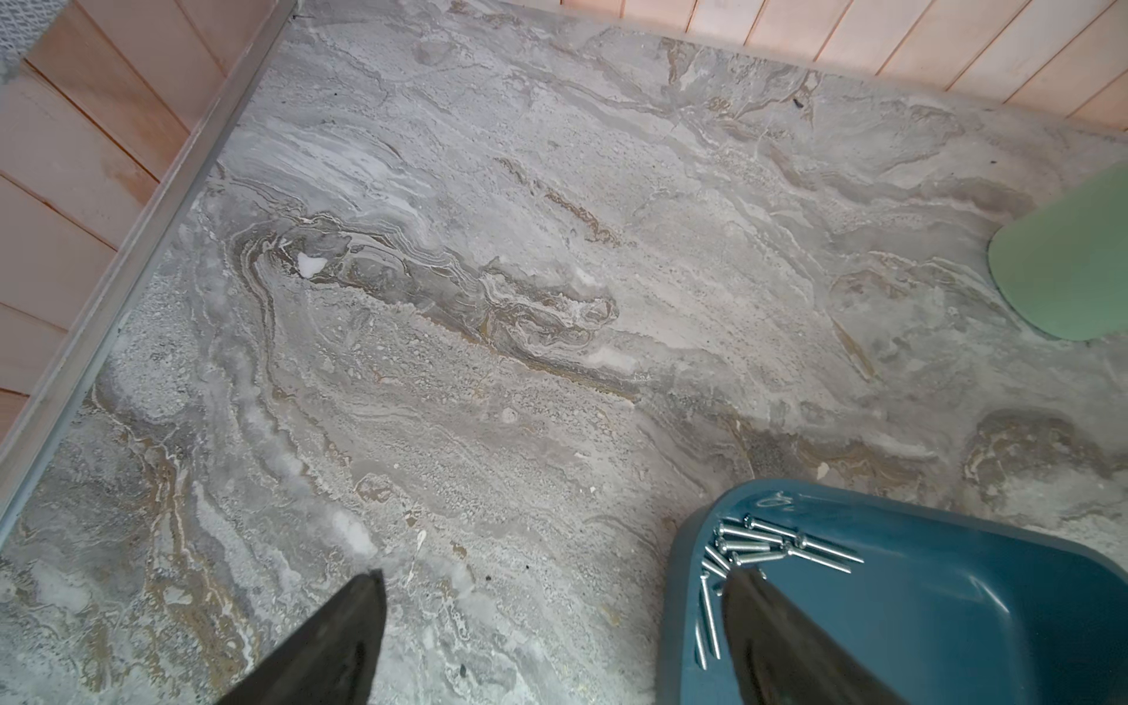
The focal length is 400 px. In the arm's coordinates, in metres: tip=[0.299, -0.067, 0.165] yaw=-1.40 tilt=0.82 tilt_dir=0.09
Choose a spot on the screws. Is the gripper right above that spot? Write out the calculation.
Screws: pixel (763, 547)
Where the gripper would land: (534, 540)
Error right in the picture ≈ 0.142 m
Error up in the picture ≈ -0.005 m
Picture right, in the arm's axes = (cos(yaw), sin(yaw)) = (cos(-1.40), sin(-1.40)) = (0.170, -0.985)
Picture up, in the arm's axes = (-sin(yaw), cos(yaw)) = (0.985, 0.170)
Move = error right × picture right + error up × picture up = 0.142 × (0.170, -0.985) + (-0.005) × (0.985, 0.170) = (0.019, -0.141) m
New position = tip + move = (0.299, -0.067) + (0.019, -0.141) = (0.318, -0.208) m
Distance to move = √(0.019² + (-0.141)²) = 0.142 m
Lined up (within 0.02 m)? 0.142 ≥ 0.02, so no
